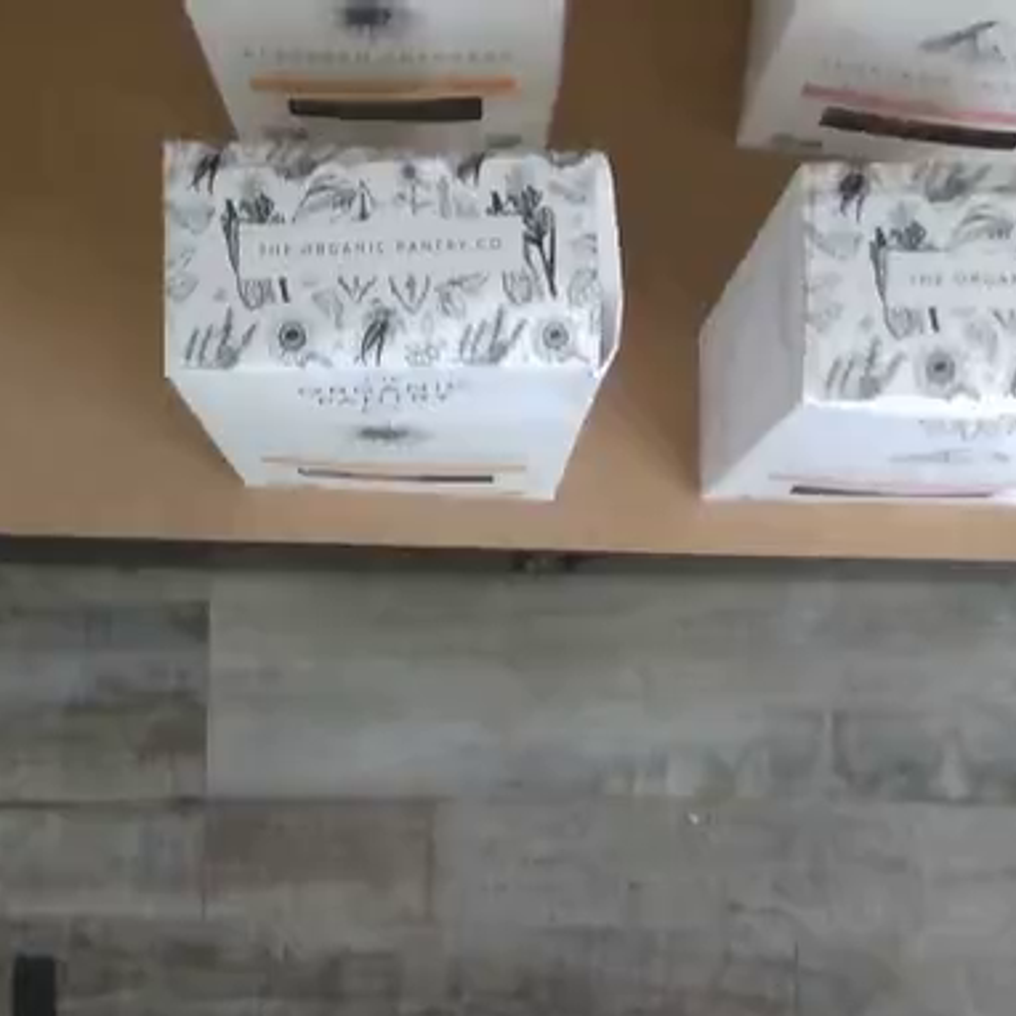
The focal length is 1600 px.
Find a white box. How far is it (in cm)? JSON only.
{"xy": [394, 320], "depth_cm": 43.2}
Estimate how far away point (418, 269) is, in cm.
43.0
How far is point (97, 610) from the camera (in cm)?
69.0
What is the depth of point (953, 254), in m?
0.427
